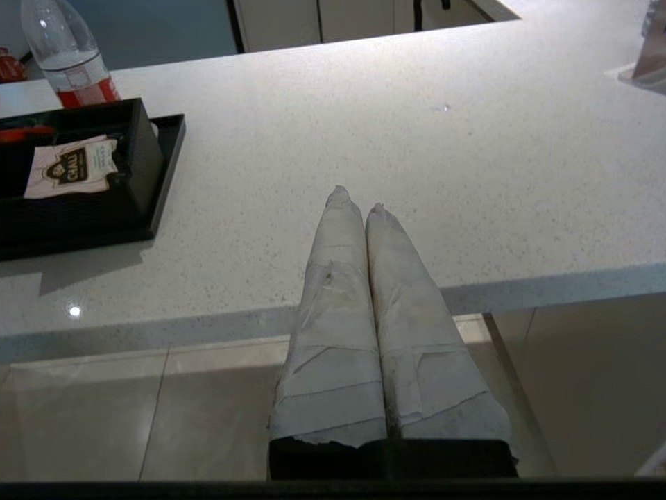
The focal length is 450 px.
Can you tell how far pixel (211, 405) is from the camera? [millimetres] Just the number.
1264

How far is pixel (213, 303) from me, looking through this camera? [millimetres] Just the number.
367

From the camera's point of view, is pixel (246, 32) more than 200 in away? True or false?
false

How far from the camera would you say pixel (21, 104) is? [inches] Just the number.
27.4

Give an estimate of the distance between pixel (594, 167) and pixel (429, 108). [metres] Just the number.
0.211

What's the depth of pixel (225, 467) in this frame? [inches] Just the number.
45.3

